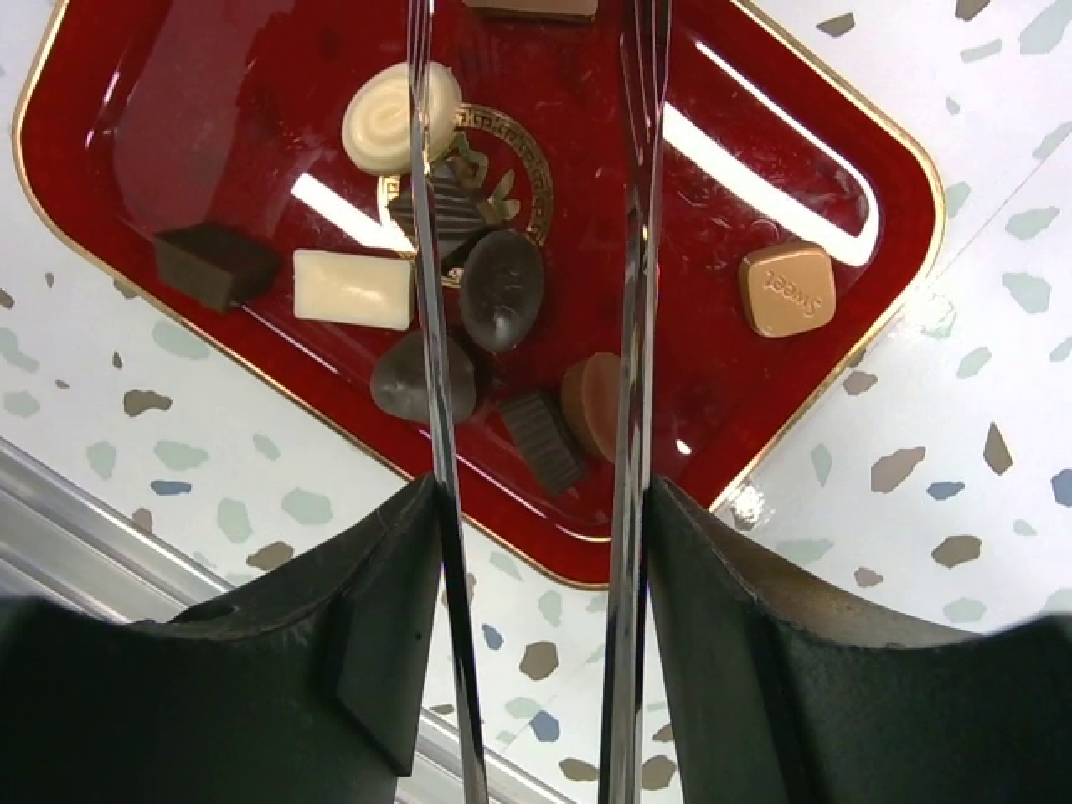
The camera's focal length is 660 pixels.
> How wide is the cream bar seen at 344,288, so I know how far to open the claw (millimeters)?
21 mm.
> What is the distance between the camera and the cream bar seen at 344,288 (millimeters)?
199 mm.
> how big is the cream bar seen at 344,288 lengthwise
I need it in millimeters.
36 mm.
> How far is the red tray seen at 173,113 from the cream bar seen at 344,288 (millimeters)?
80 mm.
> What distance separates the red tray from the camera (millimeters)?
205 mm.
